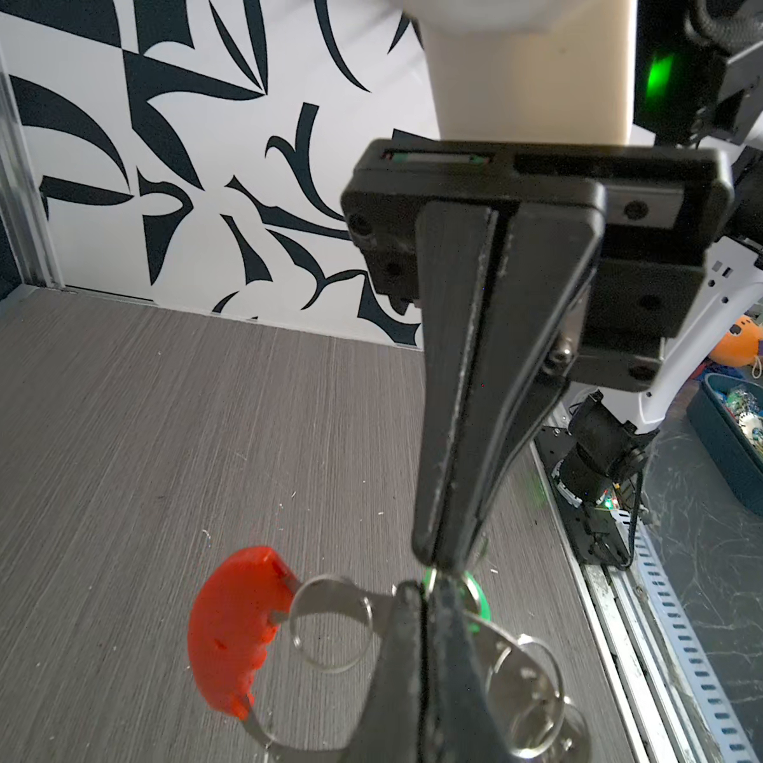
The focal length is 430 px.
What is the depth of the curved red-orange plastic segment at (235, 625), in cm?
13.5
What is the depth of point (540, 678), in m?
0.110
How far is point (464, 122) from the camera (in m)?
0.116
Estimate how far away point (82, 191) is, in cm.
58.8
